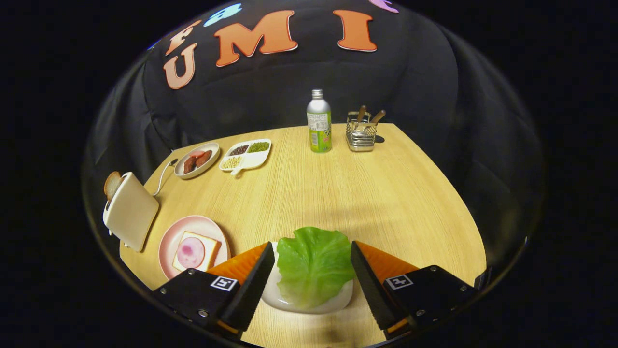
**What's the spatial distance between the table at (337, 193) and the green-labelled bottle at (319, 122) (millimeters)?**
They're about 202 mm apart.

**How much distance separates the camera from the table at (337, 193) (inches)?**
12.5 in or so.

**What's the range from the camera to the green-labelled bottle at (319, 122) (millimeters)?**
Somewhere near 368 mm.

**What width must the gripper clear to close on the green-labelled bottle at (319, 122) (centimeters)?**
6.0 cm wide.

